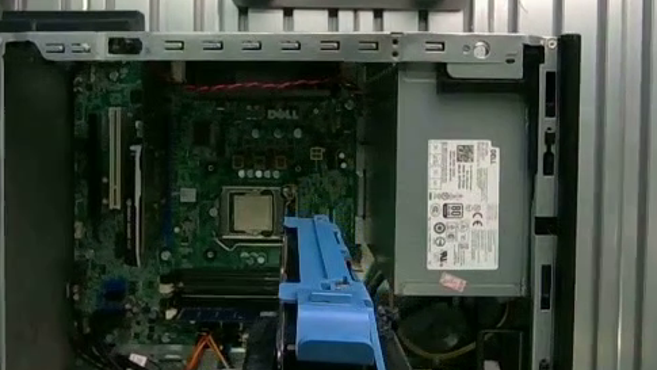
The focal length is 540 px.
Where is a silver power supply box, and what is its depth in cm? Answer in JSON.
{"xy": [458, 195], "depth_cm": 31.9}
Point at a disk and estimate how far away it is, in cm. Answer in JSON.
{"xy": [327, 305], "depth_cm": 14.0}
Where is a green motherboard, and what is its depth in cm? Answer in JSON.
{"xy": [235, 167], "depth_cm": 45.3}
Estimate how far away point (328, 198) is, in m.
0.460
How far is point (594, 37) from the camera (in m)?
0.472
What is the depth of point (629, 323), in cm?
47.7
